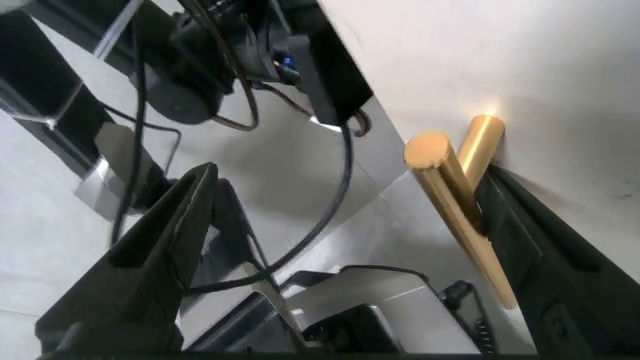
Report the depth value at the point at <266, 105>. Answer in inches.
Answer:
approx. 25.1 inches
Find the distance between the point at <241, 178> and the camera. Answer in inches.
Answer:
approx. 29.1 inches
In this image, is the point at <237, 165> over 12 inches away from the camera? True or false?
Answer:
true
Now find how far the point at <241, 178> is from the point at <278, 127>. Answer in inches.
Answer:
approx. 6.0 inches
